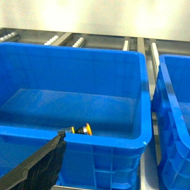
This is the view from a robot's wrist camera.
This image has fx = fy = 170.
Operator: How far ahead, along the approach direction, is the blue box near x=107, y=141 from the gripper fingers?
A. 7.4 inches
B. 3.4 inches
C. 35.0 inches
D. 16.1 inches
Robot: B. 3.4 inches
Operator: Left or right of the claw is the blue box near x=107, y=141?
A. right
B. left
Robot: B. left
